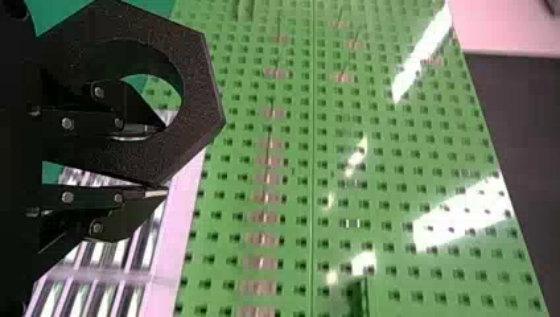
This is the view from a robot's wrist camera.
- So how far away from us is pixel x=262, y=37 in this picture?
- From where the picture was taken, pixel x=262, y=37 is about 0.942m away.
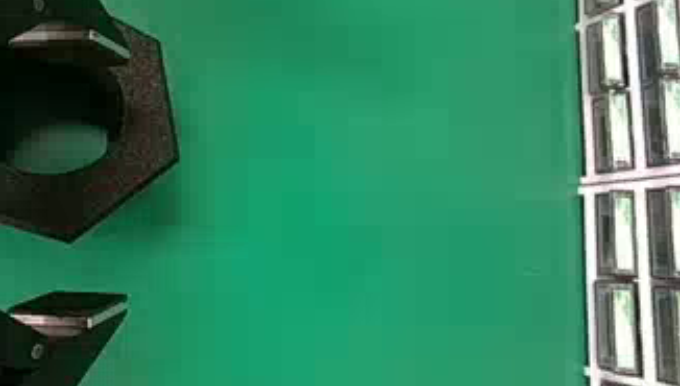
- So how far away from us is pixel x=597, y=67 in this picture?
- From where the picture was taken, pixel x=597, y=67 is about 0.431m away.
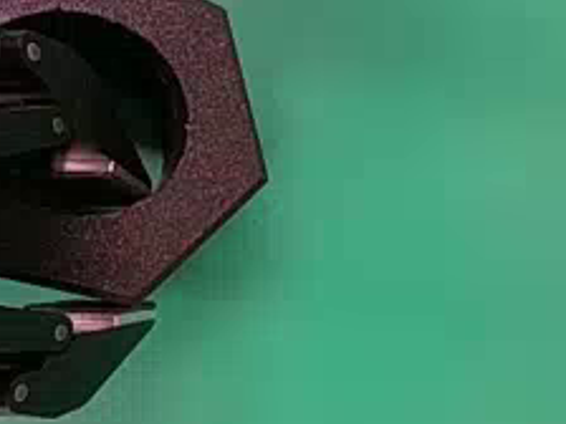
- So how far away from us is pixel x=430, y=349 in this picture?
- From where the picture was taken, pixel x=430, y=349 is about 0.286m away.
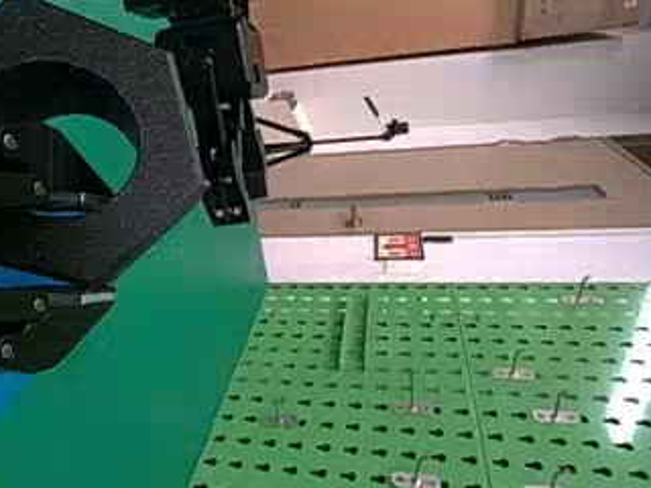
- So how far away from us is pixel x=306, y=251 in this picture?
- From where the picture was taken, pixel x=306, y=251 is about 1.626m away.
